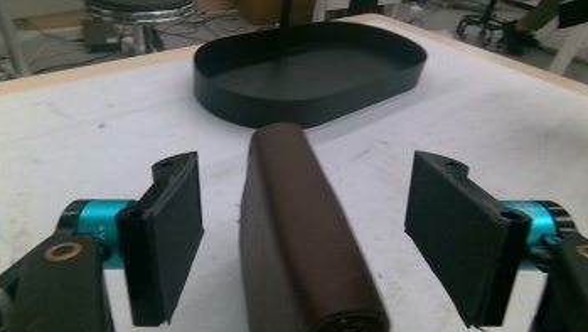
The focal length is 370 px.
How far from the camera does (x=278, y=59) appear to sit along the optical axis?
449 mm

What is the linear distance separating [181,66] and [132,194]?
21.4 centimetres

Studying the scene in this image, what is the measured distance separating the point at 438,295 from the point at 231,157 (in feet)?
0.553

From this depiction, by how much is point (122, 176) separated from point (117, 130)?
0.200 feet

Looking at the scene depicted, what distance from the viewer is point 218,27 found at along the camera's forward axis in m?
2.448

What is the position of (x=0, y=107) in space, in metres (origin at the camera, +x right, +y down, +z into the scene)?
(-0.248, -0.050, 0.294)

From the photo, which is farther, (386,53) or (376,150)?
(386,53)

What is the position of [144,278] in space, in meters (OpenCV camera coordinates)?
(-0.032, 0.024, 0.077)

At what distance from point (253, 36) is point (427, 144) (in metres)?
0.229

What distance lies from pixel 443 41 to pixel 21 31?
2.295 metres

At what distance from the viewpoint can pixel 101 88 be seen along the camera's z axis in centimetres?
34.2

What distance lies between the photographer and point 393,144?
0.329 m

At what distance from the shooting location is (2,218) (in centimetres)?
20.5

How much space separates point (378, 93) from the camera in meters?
0.380

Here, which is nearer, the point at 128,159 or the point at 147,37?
the point at 128,159

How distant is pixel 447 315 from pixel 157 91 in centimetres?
30.4

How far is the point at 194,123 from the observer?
313 mm

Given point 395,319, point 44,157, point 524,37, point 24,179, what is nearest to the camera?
point 395,319

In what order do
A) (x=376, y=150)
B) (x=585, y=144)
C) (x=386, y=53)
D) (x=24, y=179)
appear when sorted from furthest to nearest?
(x=386, y=53)
(x=585, y=144)
(x=376, y=150)
(x=24, y=179)

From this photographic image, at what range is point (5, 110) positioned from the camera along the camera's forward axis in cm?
29.2

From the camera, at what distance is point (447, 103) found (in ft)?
1.355

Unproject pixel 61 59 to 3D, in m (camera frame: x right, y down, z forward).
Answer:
(-1.171, -0.536, 1.780)

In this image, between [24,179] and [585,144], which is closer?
[24,179]
